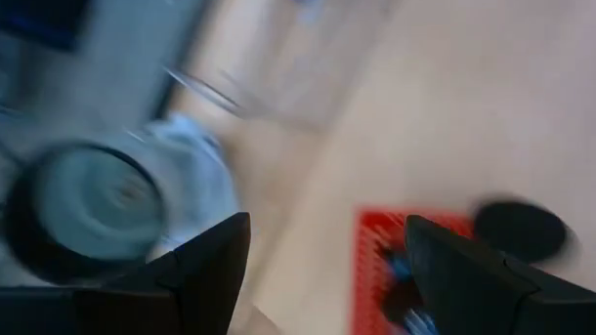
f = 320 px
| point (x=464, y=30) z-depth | 0.27 m |
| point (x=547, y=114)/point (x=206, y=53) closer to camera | point (x=547, y=114) |
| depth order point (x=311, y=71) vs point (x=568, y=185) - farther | point (x=311, y=71) |
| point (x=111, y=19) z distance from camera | 2.08 m |
